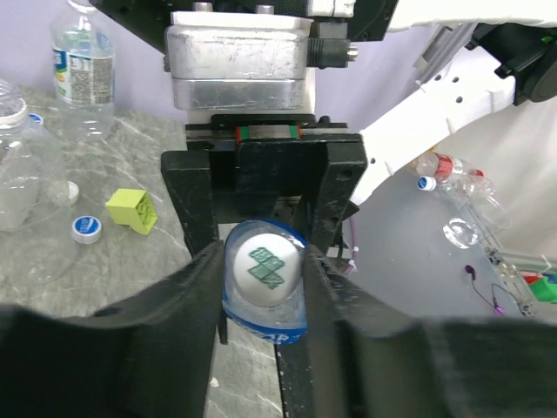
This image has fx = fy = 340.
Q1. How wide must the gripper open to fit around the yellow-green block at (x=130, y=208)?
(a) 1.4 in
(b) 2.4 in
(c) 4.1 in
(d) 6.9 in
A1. b

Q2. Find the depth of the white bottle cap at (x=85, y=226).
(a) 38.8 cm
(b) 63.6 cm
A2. a

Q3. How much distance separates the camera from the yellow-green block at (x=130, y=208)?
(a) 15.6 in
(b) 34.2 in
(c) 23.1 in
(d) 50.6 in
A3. a

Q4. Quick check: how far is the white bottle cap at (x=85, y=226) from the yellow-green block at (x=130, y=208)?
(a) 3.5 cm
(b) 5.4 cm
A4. b

